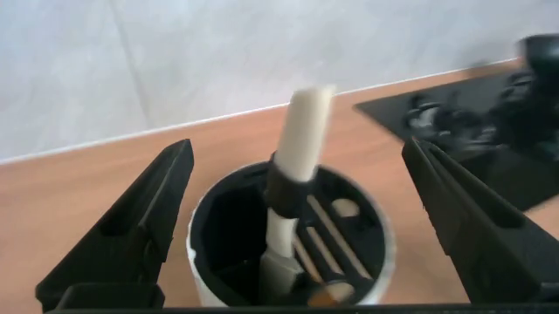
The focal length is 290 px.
Of the black slotted insert at (350,235) and the spot at (440,17), the lower depth value goes to the black slotted insert at (350,235).
Comparing how far the spot at (298,118) and the spot at (100,194) are from the camera, the nearer is the spot at (298,118).
The z-distance from the camera to the spot at (88,64) is 52 cm.
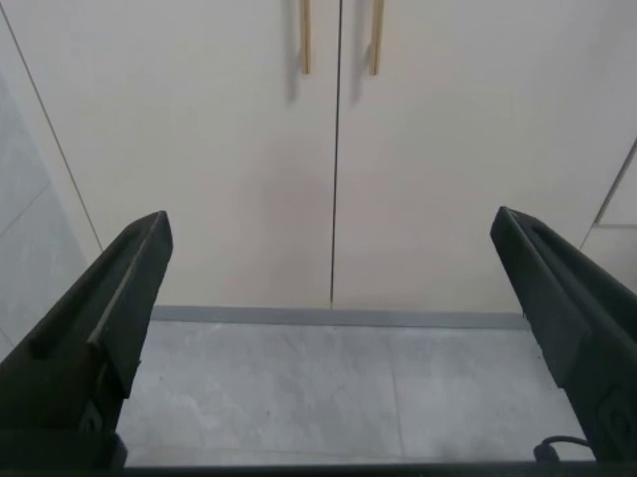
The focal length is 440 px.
Of the pale double cupboard doors at (337,146) and the grey tiled floor at (278,384), the lower depth value goes to the pale double cupboard doors.
Comparing how far the spot at (80,175) and the spot at (366,318) are from the camera, the nearer is the spot at (80,175).
The z-distance from the camera to the spot at (256,225) is 70 cm.
